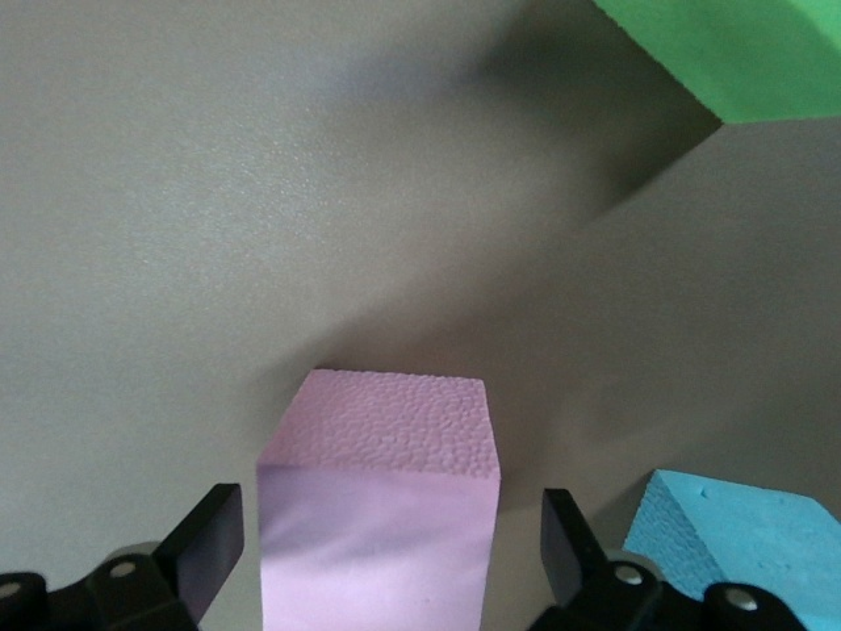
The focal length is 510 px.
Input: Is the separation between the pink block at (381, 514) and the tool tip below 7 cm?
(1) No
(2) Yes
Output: (2)
